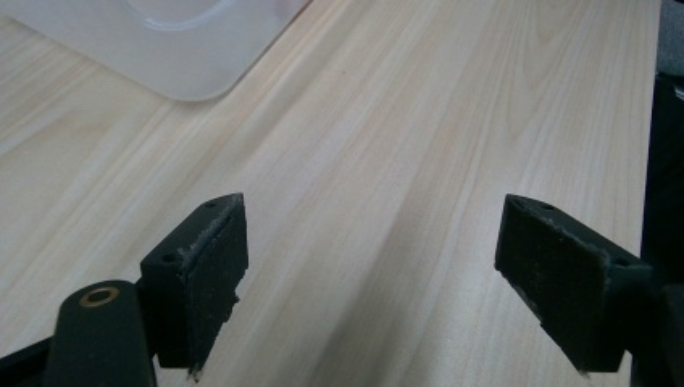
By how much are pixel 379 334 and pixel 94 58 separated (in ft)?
0.58

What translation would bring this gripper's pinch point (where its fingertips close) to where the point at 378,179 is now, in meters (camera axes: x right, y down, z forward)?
(0.007, -0.014, 0.045)

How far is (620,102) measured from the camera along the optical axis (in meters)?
0.20

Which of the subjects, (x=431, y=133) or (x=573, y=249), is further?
(x=431, y=133)

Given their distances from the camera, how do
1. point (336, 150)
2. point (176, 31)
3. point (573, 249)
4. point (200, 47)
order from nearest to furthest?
point (573, 249)
point (176, 31)
point (200, 47)
point (336, 150)

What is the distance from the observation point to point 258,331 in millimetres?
126

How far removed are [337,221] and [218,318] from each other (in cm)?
7.6

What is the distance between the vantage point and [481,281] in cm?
14.3

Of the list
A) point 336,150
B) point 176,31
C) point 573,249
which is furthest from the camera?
point 336,150

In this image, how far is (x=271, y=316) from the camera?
0.423ft

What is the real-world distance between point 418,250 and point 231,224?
0.284 feet

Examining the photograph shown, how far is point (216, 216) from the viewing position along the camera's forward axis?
8.1 centimetres

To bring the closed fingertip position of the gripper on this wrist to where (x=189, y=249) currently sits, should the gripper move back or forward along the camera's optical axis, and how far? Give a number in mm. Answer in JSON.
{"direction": "back", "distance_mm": 45}

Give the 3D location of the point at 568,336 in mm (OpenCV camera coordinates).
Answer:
(41, 26, 62)

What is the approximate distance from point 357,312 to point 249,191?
0.219 ft

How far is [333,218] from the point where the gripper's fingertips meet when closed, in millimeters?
37

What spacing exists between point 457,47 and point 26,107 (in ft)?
0.71

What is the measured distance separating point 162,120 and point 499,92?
171 mm

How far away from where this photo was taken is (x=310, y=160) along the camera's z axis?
0.16 meters

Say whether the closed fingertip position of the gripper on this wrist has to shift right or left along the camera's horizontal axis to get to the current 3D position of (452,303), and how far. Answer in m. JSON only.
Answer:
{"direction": "right", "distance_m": 0.034}

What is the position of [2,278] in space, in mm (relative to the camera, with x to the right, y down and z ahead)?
(-122, 30, 125)

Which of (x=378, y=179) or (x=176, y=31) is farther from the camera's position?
(x=378, y=179)

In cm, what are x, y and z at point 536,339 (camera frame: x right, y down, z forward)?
(7.6, 5.7, 13.5)

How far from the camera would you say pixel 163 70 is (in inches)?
5.87

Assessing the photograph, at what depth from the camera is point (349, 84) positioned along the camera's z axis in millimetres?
180

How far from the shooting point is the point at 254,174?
0.15 m
